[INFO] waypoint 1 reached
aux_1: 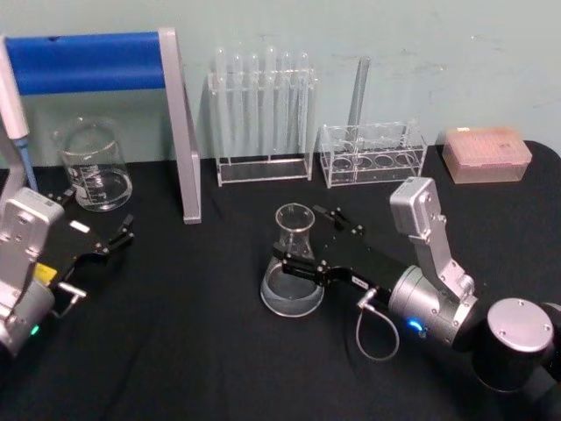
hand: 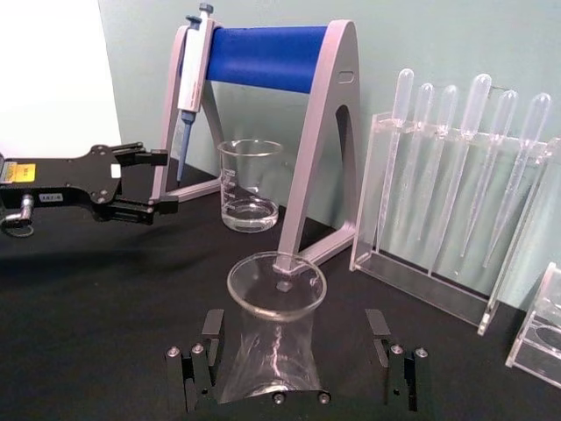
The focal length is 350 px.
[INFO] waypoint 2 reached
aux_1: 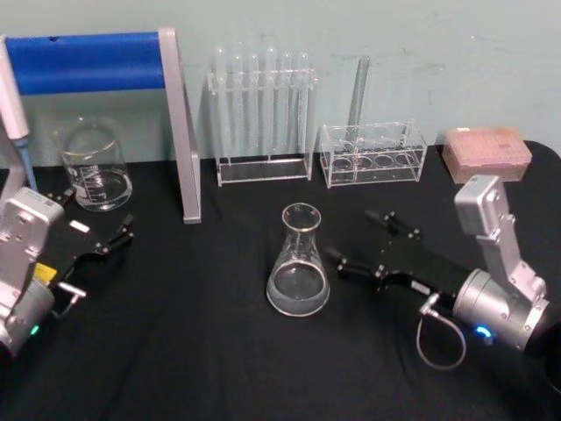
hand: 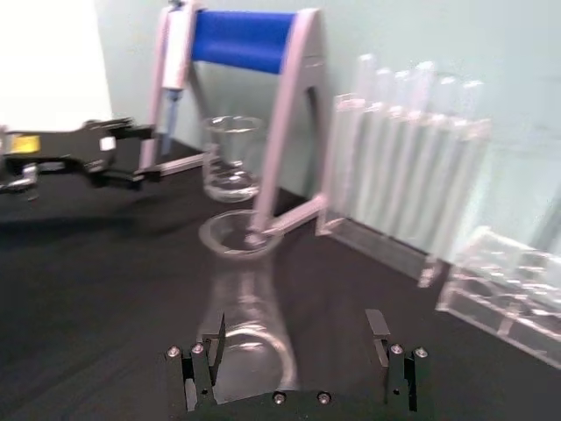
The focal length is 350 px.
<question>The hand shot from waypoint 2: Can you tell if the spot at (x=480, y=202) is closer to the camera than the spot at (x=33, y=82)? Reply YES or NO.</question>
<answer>YES</answer>
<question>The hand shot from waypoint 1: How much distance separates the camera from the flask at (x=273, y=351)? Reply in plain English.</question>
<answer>In camera coordinates, the flask at (x=273, y=351) has a depth of 157 mm.</answer>
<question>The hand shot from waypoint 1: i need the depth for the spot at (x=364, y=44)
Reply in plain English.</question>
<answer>From the lens, the spot at (x=364, y=44) is about 410 mm away.</answer>
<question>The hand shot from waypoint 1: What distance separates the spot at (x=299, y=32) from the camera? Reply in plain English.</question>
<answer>The range from the camera to the spot at (x=299, y=32) is 364 mm.</answer>
